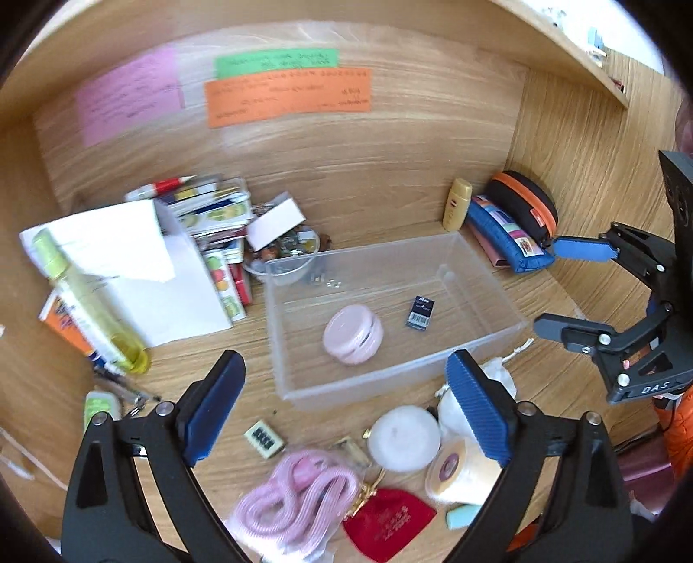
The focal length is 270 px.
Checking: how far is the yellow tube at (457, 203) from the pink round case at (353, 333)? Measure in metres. 0.314 m
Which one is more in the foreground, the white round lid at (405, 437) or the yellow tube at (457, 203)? the white round lid
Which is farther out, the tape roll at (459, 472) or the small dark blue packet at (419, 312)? the small dark blue packet
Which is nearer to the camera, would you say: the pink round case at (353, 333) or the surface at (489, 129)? the pink round case at (353, 333)
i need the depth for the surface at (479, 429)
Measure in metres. 0.075 m
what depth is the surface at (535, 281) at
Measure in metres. 0.389 m
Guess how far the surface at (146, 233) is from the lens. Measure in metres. 0.147 m
